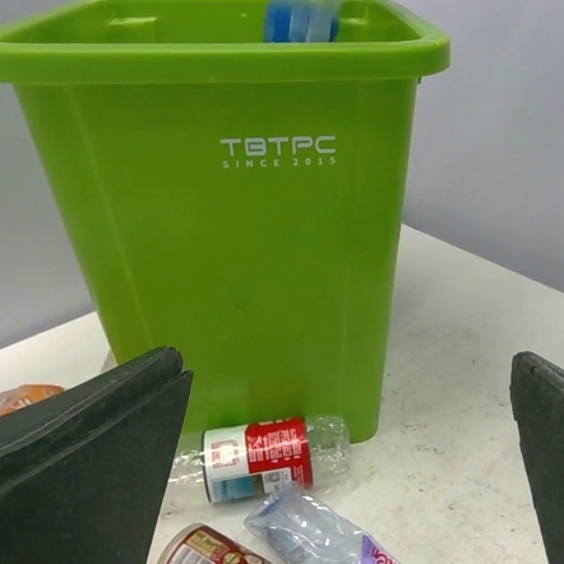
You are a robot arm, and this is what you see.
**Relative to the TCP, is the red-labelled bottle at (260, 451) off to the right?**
No

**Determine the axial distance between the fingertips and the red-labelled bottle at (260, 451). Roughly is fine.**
12 centimeters

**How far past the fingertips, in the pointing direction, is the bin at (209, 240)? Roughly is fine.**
20 centimeters

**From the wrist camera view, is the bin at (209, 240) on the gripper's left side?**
Yes

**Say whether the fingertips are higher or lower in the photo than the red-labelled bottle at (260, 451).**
Higher

